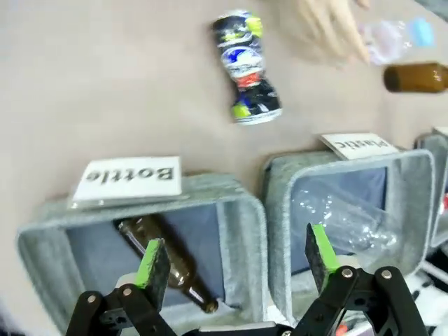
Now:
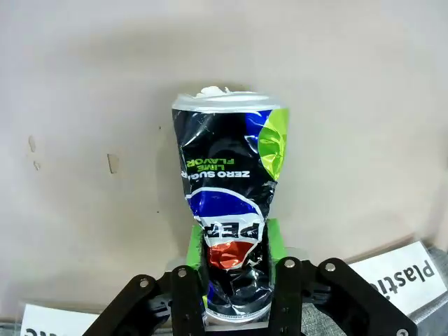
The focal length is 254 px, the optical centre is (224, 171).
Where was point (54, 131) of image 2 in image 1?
[156, 33]
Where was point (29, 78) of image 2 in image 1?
[144, 9]
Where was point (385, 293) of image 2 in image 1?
[351, 146]
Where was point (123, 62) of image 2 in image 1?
[195, 7]
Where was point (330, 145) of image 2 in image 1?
[292, 53]
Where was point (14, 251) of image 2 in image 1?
[102, 110]
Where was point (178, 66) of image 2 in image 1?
[219, 11]
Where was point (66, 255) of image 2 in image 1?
[145, 108]
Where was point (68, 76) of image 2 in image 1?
[167, 10]
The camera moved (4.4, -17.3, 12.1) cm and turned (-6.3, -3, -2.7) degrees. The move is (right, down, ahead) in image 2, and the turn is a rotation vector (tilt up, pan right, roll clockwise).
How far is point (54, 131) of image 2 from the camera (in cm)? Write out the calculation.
In image 1: (156, 33)
Lens distortion: too large to triangulate
Estimated depth: about 12.9 cm
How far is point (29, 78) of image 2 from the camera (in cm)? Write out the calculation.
In image 1: (144, 9)
Lens distortion: too large to triangulate
Estimated depth: about 11.4 cm
